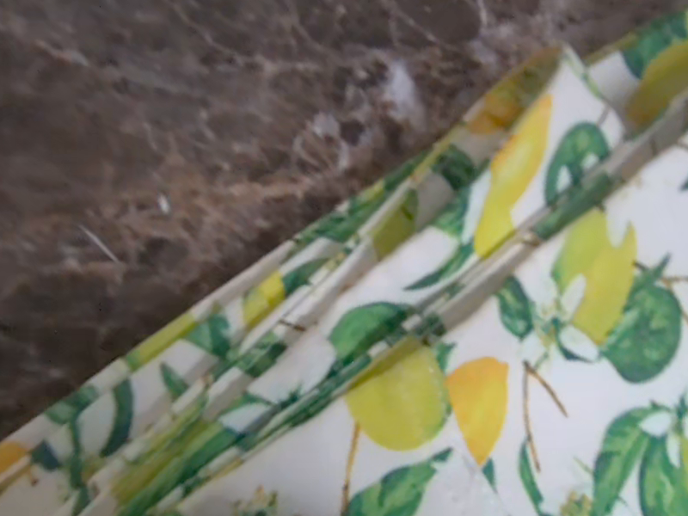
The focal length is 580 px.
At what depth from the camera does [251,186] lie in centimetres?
11.5

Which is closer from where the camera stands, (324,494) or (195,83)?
(324,494)

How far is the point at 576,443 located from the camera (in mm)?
113

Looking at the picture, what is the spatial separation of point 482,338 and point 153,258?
0.202ft

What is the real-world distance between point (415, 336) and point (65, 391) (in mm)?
61

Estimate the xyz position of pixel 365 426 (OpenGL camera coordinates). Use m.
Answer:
(0.003, -0.027, -0.096)

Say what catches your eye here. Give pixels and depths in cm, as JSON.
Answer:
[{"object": "lemon skirt", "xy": [655, 416], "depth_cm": 12.3}]

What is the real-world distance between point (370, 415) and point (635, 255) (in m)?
0.06

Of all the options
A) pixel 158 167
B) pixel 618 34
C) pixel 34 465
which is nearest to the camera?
pixel 34 465

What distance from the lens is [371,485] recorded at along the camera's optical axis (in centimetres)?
9.5

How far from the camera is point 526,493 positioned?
106 mm

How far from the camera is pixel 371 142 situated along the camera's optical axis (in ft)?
0.42

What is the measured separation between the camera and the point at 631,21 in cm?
16.3

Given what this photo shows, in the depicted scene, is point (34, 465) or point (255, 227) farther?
point (255, 227)

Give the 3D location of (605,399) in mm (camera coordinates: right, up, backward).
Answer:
(52, -27, -117)

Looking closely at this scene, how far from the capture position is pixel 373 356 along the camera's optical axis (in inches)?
3.95

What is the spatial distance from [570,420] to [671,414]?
0.03 m

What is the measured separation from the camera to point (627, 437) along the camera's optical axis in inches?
4.67
